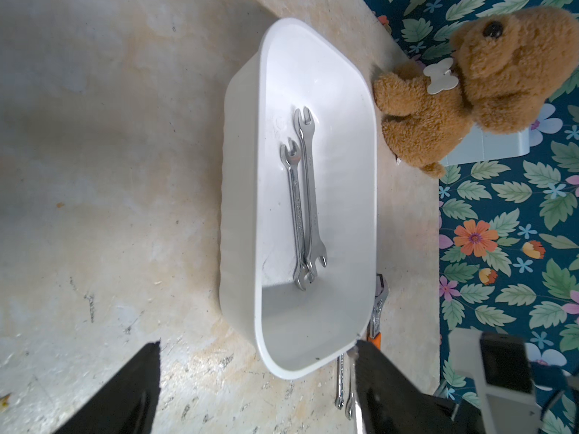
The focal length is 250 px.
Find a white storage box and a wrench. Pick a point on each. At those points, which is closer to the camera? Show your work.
White storage box: pixel (300, 327), depth ≈ 23.2 cm
Wrench: pixel (290, 156), depth ≈ 25.9 cm
Depths: 23.2 < 25.9
Closer: white storage box
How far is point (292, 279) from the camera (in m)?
0.262
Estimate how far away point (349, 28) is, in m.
0.356
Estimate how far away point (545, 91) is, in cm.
30.0
